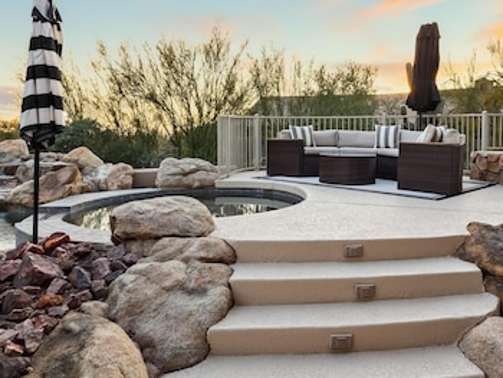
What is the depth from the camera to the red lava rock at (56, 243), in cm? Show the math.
Edge pixels: (43, 251), (68, 235)
Real span across the line of sight ≈ 23.6 cm
Span in pixels = sqrt((68 - 43)^2 + (251 - 235)^2) = 30 px
Focal length ≈ 450 px
Distance from the camera = focal length * real span / span in pixels = 450 * 23.6 / 30 = 354.0 cm
